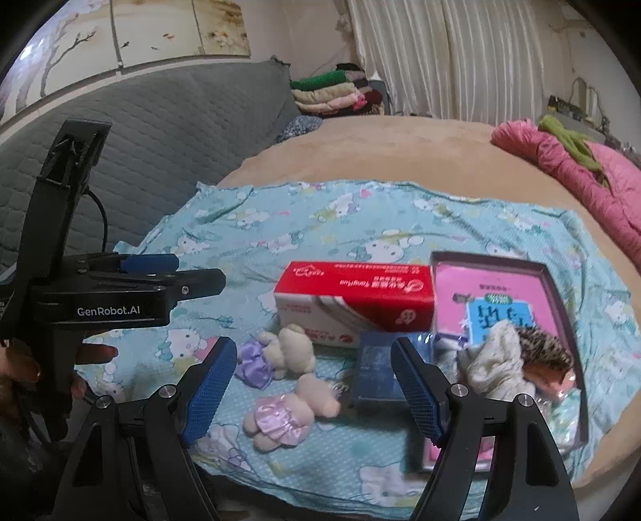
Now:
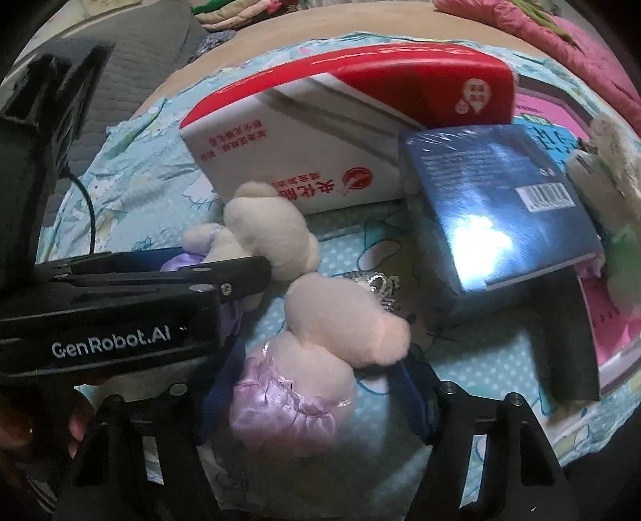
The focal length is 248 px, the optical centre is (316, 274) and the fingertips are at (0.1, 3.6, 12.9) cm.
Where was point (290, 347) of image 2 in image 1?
[293, 398]
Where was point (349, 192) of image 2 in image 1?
[341, 342]
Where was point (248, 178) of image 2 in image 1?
[295, 322]
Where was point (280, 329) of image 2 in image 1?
[291, 391]
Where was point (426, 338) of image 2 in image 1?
[355, 416]
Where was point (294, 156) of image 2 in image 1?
[320, 323]
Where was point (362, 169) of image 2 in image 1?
[348, 336]
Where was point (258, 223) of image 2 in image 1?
[291, 343]
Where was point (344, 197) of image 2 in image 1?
[339, 343]
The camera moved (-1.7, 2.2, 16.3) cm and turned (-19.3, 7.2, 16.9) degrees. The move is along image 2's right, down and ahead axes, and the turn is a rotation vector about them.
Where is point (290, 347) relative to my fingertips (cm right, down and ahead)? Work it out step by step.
Match in image 1: (293, 398)
Lens distortion: too large to triangulate
Estimated depth ≈ 9.5 cm
Right of the camera = (x - centre x) · depth / focal length = (290 - 316) · 9.5 / 248 = -1.0 cm
Down from the camera = (y - centre y) · depth / focal length = (347 - 274) · 9.5 / 248 = 2.8 cm
Offset = (right, down, depth) - fingertips = (-1.0, 2.8, 9.5) - (0.1, 3.6, 12.9) = (-1.1, -0.8, -3.4) cm
Between the fingers? maybe
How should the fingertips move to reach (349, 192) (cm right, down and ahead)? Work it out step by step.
Match in image 1: (341, 342)
Lens distortion: too large to triangulate
Estimated depth ≈ 13.3 cm
Right of the camera ≈ 1.8 cm
Down from the camera ≈ -4.6 cm
Offset = (right, down, depth) - fingertips = (1.8, -4.6, 13.3) - (0.1, 3.6, 12.9) = (1.7, -8.2, 0.4) cm
Between the fingers? no
